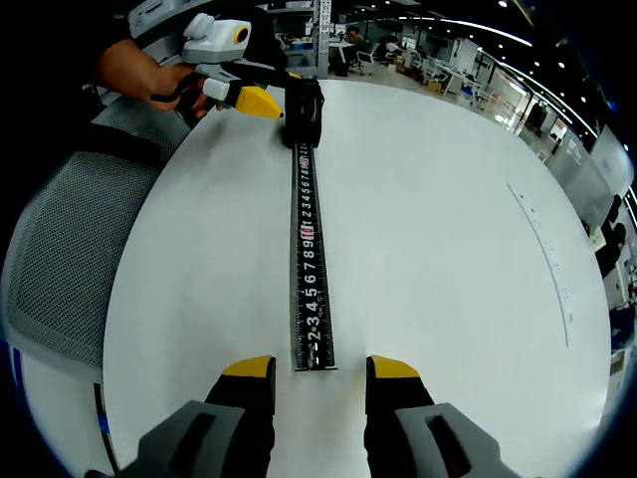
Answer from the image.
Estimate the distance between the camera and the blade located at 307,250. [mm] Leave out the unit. 165
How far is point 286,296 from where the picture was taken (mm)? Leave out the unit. 159
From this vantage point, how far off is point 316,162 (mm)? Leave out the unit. 236
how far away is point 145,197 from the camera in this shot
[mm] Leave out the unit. 221
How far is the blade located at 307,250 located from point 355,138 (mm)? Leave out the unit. 201
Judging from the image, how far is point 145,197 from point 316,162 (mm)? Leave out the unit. 253
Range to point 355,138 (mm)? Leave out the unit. 268
